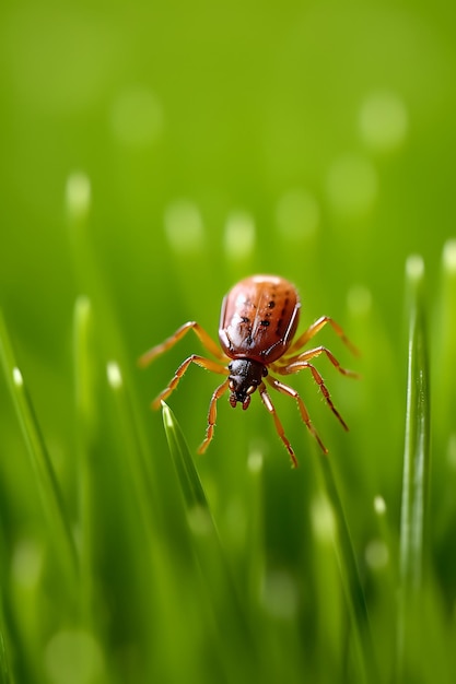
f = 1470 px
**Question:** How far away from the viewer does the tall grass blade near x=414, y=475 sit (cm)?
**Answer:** 4.1

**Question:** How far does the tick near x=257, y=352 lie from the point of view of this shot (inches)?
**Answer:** 2.2

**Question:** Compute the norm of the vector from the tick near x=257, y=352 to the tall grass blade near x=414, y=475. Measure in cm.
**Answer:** 1.5

